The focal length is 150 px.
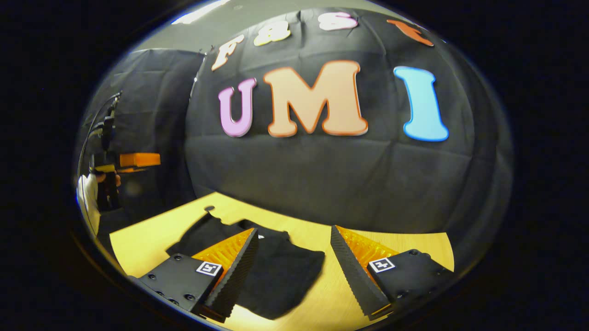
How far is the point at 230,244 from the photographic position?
0.10 m

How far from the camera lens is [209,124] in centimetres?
70.7

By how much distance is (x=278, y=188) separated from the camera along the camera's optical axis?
59.7 centimetres

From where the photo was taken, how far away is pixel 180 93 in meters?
0.75

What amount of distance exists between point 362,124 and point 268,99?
1.156 ft

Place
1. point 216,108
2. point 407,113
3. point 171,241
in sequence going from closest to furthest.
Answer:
point 407,113 < point 171,241 < point 216,108

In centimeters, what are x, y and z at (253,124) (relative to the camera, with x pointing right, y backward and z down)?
(-14.8, -56.0, -25.3)

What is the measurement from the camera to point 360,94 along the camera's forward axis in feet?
1.18

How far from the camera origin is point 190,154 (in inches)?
34.70

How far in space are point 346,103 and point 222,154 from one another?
612 millimetres

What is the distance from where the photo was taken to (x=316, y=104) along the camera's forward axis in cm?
43.2

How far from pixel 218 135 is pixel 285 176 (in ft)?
1.47

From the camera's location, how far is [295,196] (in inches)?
22.62

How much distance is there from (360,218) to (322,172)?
0.23 m

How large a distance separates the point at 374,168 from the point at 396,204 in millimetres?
169

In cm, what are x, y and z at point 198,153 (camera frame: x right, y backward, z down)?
(-58.2, -82.5, -18.8)

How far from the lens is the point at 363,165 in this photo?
432mm

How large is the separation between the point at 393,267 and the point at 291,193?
1.730ft

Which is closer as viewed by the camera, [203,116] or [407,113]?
[407,113]

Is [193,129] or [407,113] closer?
[407,113]

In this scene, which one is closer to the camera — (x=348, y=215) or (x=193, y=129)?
(x=348, y=215)

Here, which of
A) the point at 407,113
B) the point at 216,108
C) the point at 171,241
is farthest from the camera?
the point at 216,108

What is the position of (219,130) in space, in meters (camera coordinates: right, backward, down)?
(-0.361, -0.675, -0.283)
